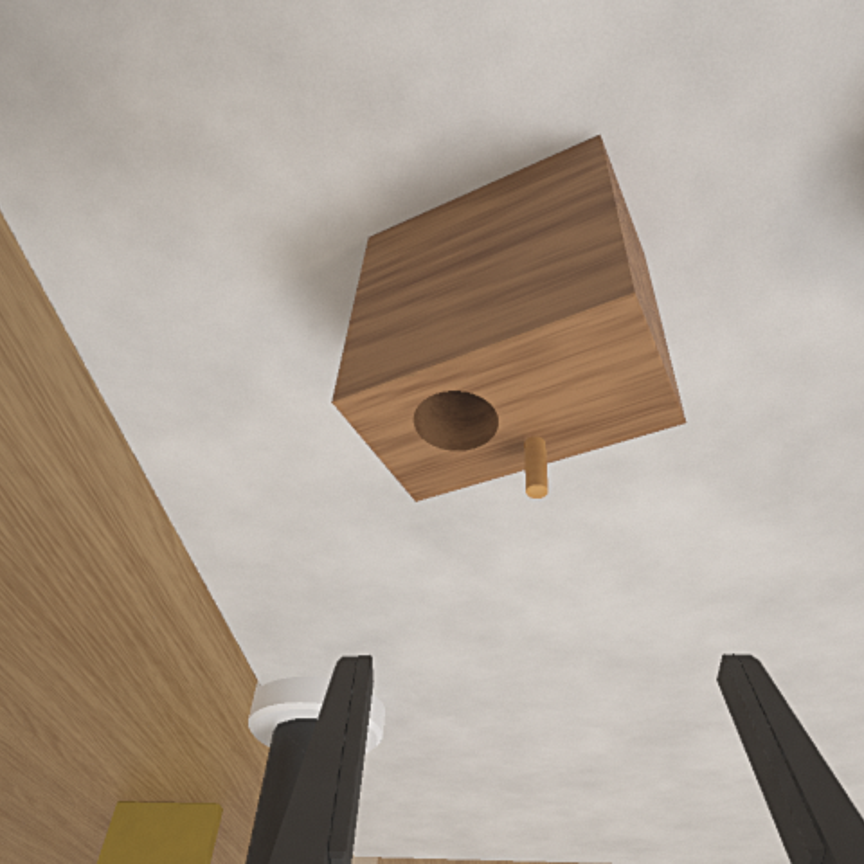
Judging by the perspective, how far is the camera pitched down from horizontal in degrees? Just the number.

44

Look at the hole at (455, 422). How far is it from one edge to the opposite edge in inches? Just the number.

1

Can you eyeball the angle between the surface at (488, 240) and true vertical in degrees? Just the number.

0

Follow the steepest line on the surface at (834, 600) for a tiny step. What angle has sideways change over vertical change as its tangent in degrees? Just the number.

90

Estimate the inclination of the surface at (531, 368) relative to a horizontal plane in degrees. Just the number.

0

